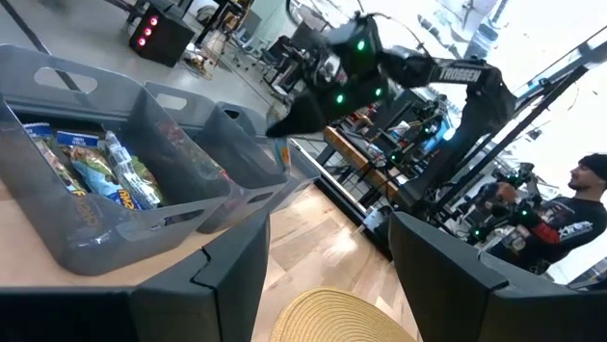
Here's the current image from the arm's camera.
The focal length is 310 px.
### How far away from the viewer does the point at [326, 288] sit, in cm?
Approximately 45.3 cm.

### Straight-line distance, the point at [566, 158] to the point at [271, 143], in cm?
Approximately 385.4 cm.

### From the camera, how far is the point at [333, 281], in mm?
Approximately 485 mm.

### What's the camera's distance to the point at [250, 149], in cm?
Approximately 48.3 cm.

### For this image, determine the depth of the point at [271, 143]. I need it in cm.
Approximately 54.5 cm.

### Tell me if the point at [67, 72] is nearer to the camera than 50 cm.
Yes.

